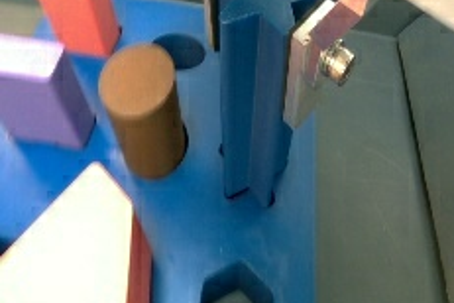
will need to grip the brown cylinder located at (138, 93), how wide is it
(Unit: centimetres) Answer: 3.4 cm
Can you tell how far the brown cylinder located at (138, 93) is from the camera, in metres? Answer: 0.161 m
